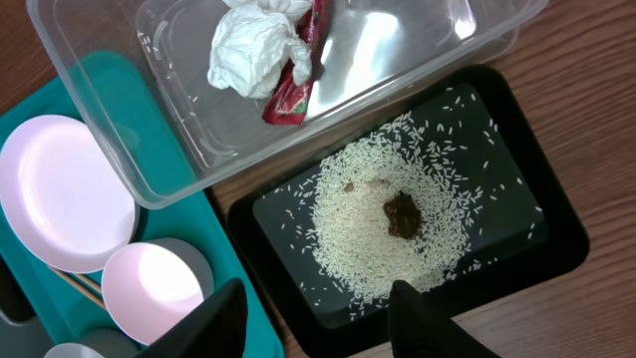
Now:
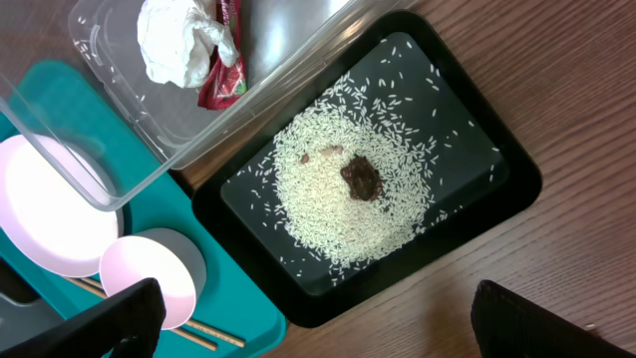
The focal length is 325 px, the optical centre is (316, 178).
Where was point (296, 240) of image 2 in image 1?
[322, 268]
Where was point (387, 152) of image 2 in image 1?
[433, 194]
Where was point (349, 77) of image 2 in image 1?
[409, 116]
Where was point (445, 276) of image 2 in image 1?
[467, 327]
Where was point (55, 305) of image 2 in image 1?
[35, 298]
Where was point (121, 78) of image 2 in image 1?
[174, 75]
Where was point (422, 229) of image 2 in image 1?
[452, 276]
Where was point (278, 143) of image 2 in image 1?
[325, 167]
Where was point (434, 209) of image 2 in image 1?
[468, 258]
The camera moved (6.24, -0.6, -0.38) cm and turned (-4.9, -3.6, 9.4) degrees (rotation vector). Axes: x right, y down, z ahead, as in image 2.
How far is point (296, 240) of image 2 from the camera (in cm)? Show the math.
Same point in image 1: (322, 268)
Lens distortion: small
Corrected for the turn = (322, 268) rotated by (4.9, 3.6, -9.4) degrees = (354, 235)
Parallax in x = 354 - 296 = 58 px
Pixels from centre = 354 - 316 = 38 px
Depth = (focal length * move right - pixels from centre * move ahead) / parallax = (325 * 6.24 - 38 * (-0.38)) / 58 = (2028 - (-14.44)) / 58 = 2042.44 / 58 = 35.2 cm
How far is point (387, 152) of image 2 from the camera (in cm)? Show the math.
Same point in image 1: (433, 194)
Lens distortion: small
Corrected for the turn = (433, 194) rotated by (4.9, 3.6, -9.4) degrees = (456, 145)
Parallax in x = 456 - 387 = 69 px
Pixels from centre = 456 - 316 = 140 px
Depth = (focal length * move right - pixels from centre * move ahead) / parallax = (325 * 6.24 - 140 * (-0.38)) / 69 = (2028 - (-53.2)) / 69 = 2081.2 / 69 = 30.2 cm
